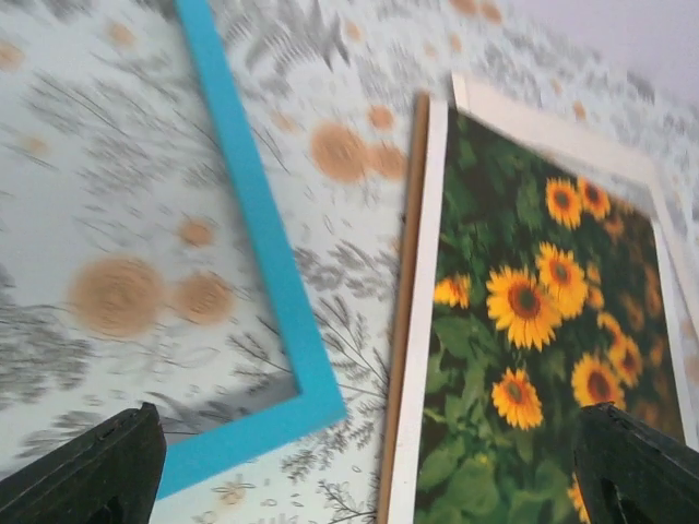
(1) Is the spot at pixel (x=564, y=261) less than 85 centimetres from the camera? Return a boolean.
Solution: true
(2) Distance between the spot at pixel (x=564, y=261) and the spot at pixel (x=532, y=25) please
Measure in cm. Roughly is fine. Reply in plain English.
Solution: Somewhere around 30 centimetres.
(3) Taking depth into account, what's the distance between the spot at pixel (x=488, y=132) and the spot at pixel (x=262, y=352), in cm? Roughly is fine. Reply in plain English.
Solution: Approximately 27 centimetres.
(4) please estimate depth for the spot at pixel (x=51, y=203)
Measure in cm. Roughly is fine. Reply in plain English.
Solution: 24 centimetres.
